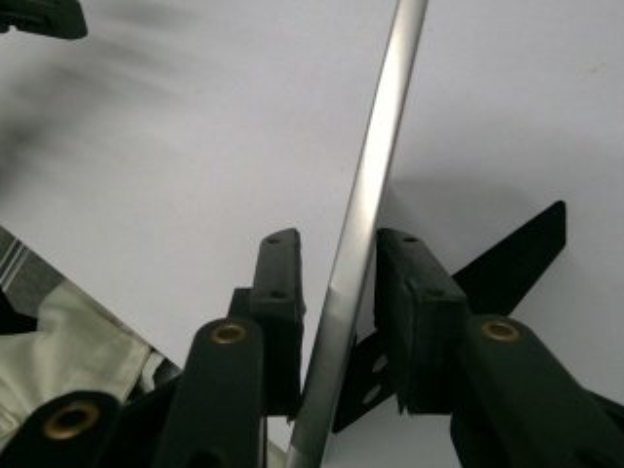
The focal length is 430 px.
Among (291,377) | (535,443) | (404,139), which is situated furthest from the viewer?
(404,139)

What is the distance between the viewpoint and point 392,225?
0.239 meters

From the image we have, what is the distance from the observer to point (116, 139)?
1.090 feet

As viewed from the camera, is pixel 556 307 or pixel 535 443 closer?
pixel 535 443

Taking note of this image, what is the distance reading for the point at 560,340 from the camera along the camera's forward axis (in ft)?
0.657

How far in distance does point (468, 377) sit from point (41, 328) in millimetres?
381

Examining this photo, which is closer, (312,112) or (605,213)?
(605,213)

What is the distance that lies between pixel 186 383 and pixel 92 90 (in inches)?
14.63

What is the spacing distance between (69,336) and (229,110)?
208 mm

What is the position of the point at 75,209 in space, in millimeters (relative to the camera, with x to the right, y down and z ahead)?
(-187, -19, 329)

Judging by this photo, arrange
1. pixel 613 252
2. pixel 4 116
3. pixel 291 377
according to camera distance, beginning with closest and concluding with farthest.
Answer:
pixel 291 377 → pixel 613 252 → pixel 4 116

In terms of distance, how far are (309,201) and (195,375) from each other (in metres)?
0.205

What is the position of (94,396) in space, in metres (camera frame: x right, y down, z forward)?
(-0.030, 0.023, 0.058)

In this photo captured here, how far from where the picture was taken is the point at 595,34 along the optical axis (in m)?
0.228

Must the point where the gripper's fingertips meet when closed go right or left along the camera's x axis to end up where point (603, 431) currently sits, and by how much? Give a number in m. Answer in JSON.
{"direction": "right", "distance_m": 0.028}

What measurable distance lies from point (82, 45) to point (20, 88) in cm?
7.9

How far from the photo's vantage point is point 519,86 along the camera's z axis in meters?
0.234

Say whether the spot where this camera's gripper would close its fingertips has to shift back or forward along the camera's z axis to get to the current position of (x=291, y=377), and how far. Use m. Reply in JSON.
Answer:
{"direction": "back", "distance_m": 0.037}

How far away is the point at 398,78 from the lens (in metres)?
0.081

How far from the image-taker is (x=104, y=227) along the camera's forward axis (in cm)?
31.4

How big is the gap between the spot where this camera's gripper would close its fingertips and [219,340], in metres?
0.050

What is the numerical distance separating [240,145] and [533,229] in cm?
18.5

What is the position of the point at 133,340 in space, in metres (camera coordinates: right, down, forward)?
(-0.139, 0.083, 0.326)

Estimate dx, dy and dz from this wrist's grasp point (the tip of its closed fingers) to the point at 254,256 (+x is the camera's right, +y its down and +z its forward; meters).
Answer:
(-0.042, 0.007, 0.151)

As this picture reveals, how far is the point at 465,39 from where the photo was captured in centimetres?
25.2

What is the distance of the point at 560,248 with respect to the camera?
20.8 centimetres

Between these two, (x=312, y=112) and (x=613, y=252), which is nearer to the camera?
(x=613, y=252)
